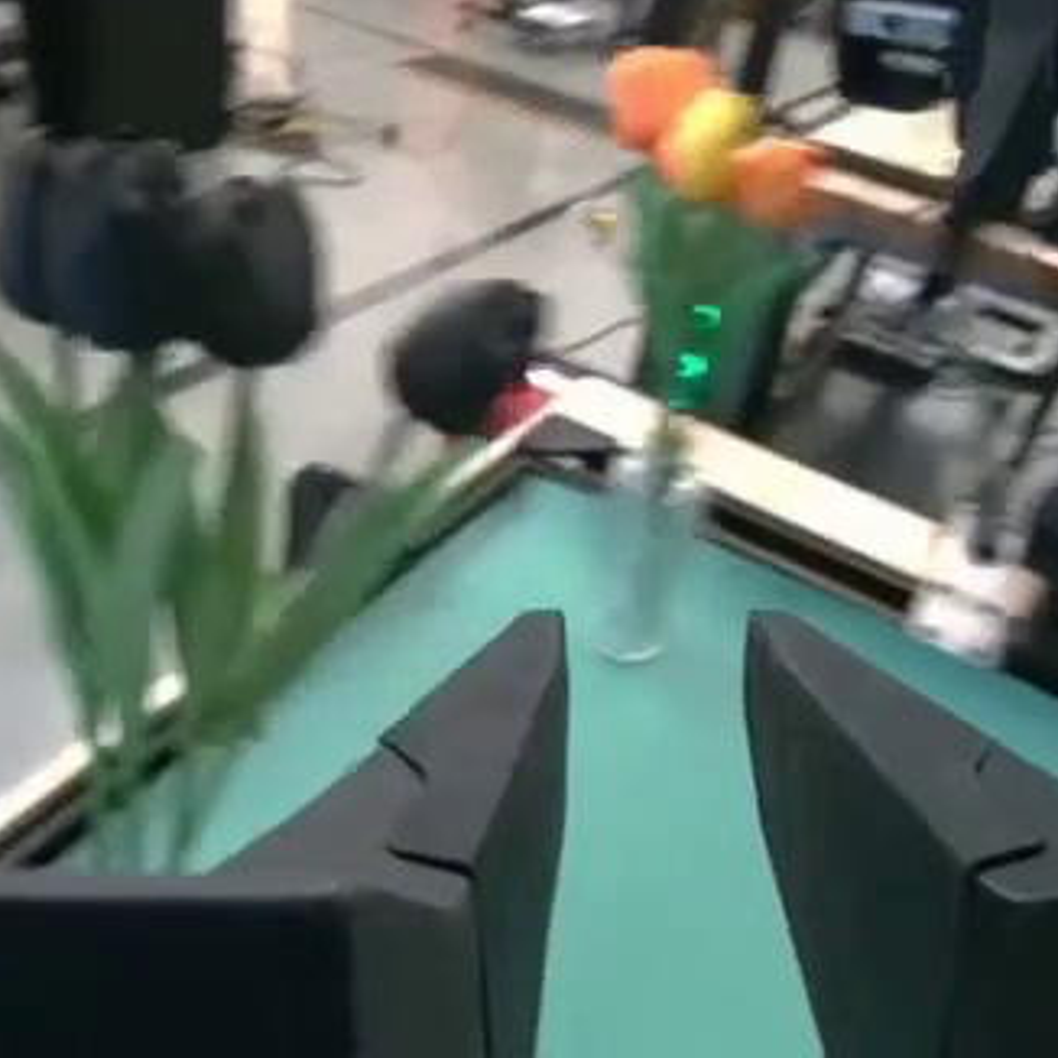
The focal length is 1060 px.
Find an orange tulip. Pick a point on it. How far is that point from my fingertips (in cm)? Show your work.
Where the fingertips would meet: at (668, 666), depth: about 11.0 cm
Orange tulip: at (663, 79), depth: about 46.8 cm
Ahead = object depth - fingertip depth = 46.8 - 11.0 = 35.8 cm
Right of the fingertips: about 3.1 cm
Down from the fingertips: about -19.9 cm
Straight-line distance = sqrt(ahead^2 + right^2 + down^2) = sqrt(35.8^2 + 3.1^2 + (-19.9)^2) = 41.1 cm
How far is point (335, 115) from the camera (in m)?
4.21
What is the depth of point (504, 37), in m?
5.75
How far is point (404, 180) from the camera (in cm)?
375.7
